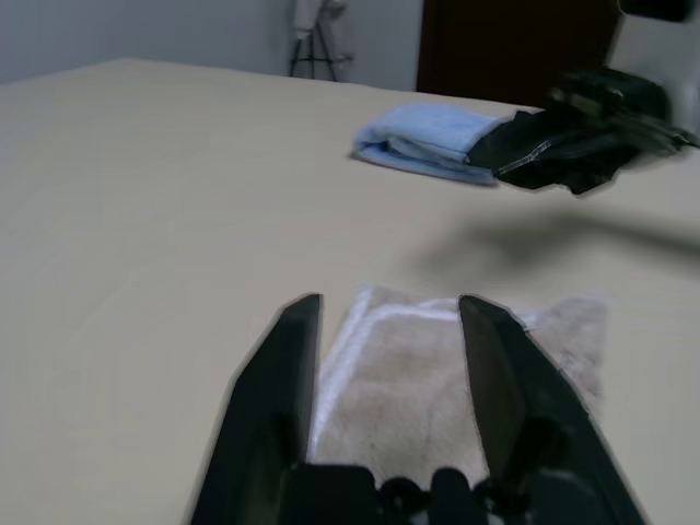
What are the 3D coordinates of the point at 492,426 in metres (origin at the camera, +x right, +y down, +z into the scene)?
(0.028, 0.031, 0.085)

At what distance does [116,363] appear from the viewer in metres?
0.255

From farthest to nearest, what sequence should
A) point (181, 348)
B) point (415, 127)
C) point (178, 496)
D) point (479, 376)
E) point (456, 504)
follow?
point (415, 127) > point (181, 348) > point (178, 496) > point (479, 376) > point (456, 504)

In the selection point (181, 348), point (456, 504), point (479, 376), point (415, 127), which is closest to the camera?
point (456, 504)

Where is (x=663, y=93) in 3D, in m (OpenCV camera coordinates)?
(0.178, -0.099, 0.243)

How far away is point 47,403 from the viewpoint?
0.233 m

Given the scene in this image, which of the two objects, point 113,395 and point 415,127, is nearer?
point 113,395

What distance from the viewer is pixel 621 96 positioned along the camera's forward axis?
228 millimetres

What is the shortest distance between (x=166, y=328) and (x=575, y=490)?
26.5 cm

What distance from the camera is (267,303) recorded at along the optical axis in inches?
11.66

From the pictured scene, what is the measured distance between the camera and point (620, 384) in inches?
9.45

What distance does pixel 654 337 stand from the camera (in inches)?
10.64

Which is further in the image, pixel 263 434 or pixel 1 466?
pixel 1 466

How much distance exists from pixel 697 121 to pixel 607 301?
12.1 centimetres

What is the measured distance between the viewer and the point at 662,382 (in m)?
0.242

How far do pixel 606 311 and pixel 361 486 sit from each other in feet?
0.938

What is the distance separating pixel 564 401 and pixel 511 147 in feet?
0.635

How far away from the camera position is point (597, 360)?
25.5 cm

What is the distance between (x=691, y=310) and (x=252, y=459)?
0.335 m

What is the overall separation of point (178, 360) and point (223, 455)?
209mm

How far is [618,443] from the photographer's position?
0.693 feet

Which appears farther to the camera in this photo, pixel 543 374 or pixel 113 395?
pixel 113 395

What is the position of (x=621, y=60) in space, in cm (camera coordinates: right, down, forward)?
(16.2, -12.4, 25.5)
